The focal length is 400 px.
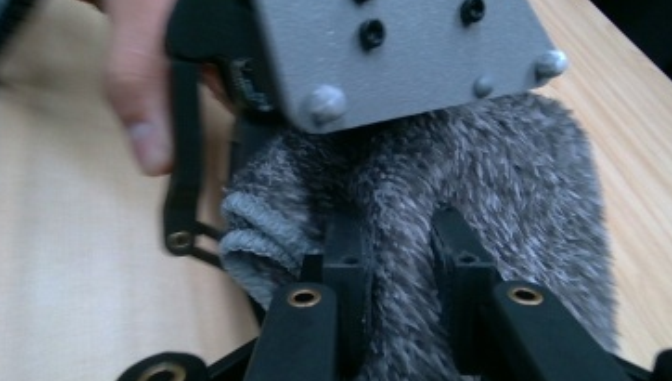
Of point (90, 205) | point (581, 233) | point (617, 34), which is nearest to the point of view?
point (581, 233)

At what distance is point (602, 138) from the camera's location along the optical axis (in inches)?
13.20

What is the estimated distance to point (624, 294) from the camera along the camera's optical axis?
24.3cm

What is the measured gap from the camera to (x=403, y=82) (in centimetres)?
6.7

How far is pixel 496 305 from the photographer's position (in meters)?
0.064

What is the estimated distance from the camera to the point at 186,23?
0.330 ft

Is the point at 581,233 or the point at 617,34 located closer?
the point at 581,233

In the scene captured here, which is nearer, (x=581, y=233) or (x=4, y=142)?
(x=581, y=233)

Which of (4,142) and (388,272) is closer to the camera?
(388,272)

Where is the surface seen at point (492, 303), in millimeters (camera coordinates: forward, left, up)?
(65, -26, -19)

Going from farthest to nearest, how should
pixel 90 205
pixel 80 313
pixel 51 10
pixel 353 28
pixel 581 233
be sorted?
pixel 51 10 > pixel 90 205 > pixel 80 313 > pixel 581 233 > pixel 353 28

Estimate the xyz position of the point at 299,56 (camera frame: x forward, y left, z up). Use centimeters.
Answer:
(6.0, 0.5, 1.9)

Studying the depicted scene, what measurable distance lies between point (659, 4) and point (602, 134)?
48.13 inches

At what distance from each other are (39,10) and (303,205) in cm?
28.0

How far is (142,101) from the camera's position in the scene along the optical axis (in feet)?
0.375

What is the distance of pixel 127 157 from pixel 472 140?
191 mm

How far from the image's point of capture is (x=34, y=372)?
0.522 feet

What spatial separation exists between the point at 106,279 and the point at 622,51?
0.538 meters

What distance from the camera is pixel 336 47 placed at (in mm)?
62

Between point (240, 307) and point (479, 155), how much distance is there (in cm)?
13.7

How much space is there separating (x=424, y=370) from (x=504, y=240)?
3.9 centimetres

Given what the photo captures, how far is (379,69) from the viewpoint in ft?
0.213

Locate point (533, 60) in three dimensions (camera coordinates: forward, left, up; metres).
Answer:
(0.077, -0.039, 0.025)
